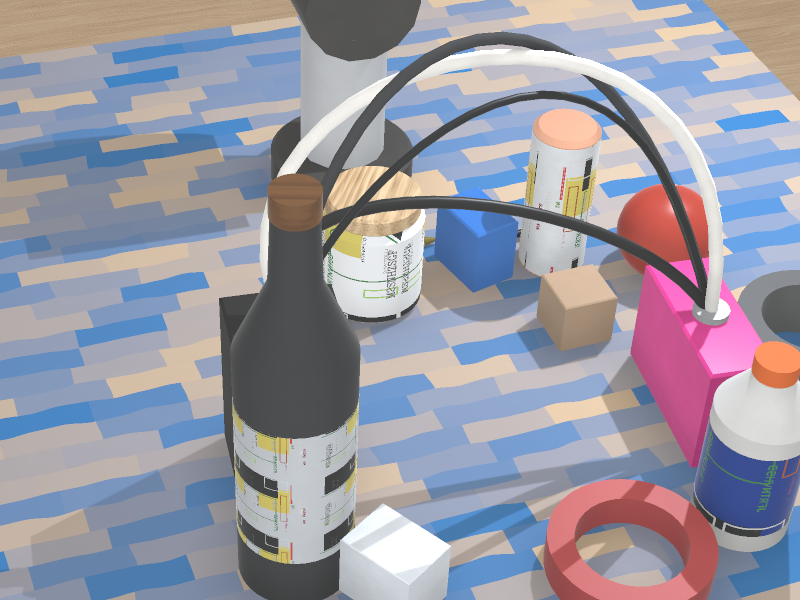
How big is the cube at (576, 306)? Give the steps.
Actual span ≈ 6.0 cm
Edges: (569, 269), (585, 345)
Span in pixels = √((585 - 569)² + (345 - 269)²) = 78 px
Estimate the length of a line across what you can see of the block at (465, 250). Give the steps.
Actual span ≈ 6.7 cm
Edges: (435, 248), (514, 255)
Span in pixels = √((514 - 435)² + (255 - 248)²) = 79 px
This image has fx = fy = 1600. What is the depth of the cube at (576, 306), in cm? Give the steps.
Depth = focal length × actual span / span in pixels = 1600 × 6.0 / 78 = 123.1 cm
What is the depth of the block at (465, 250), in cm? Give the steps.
Depth = focal length × actual span / span in pixels = 1600 × 6.7 / 79 = 135.7 cm
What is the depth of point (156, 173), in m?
1.383
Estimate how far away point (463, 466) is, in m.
1.128
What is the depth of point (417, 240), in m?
1.207
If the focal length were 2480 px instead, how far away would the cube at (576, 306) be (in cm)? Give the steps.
Depth = focal length × actual span / span in pixels = 2480 × 6.0 / 78 = 190.8 cm
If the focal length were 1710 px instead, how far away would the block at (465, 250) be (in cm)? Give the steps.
Depth = focal length × actual span / span in pixels = 1710 × 6.7 / 79 = 145.0 cm
